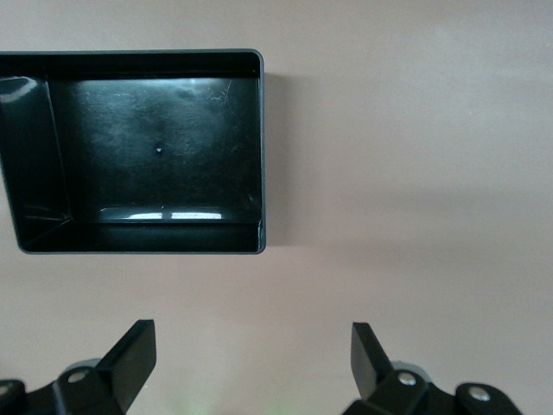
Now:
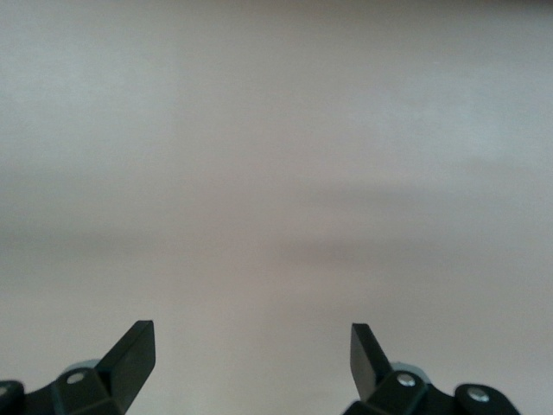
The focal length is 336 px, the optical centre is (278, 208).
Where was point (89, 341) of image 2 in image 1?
[99, 264]
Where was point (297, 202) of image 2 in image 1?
[298, 124]
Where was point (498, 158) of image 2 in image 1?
[527, 72]
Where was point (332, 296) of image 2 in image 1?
[336, 227]
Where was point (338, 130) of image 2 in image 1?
[341, 43]
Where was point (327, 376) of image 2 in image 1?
[332, 312]
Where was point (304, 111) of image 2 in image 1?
[304, 24]
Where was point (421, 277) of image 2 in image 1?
[434, 209]
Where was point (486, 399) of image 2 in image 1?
on the gripper
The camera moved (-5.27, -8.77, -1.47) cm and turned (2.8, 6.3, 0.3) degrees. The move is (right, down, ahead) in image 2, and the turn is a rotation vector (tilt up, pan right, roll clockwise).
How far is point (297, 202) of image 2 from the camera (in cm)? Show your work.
In image 1: (298, 124)
Lens distortion: small
With the camera's turn undone = (298, 124) rotated by (-2.8, -6.3, -0.3) degrees = (261, 141)
Shift in y = 141 - 202 = -61 px
Pixels from centre = 141 - 208 = -67 px
Depth = (focal length × move down - pixels from centre × move ahead) / shift = (336 × (-8.77) - (-67) × (-1.47)) / (-61) = (-2946.72 - 98.49) / (-61) = -3045.21 / (-61) = 49.9 cm
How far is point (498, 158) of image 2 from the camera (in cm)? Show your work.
In image 1: (527, 72)
Lens distortion: small
With the camera's turn undone = (527, 72) rotated by (-2.8, -6.3, -0.3) degrees = (470, 98)
Shift in y = 98 - 158 = -60 px
Pixels from centre = 98 - 208 = -110 px
Depth = (focal length × move down - pixels from centre × move ahead) / shift = (336 × (-8.77) - (-110) × (-1.47)) / (-60) = (-2946.72 - 161.7) / (-60) = -3108.42 / (-60) = 51.8 cm
